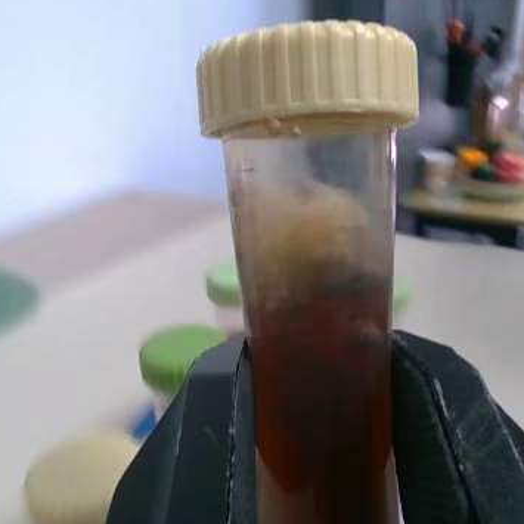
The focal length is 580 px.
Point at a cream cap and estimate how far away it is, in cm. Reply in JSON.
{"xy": [270, 74], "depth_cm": 7.4}
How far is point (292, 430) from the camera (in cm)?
8.7
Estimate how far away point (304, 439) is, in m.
0.086
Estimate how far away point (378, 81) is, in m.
0.076
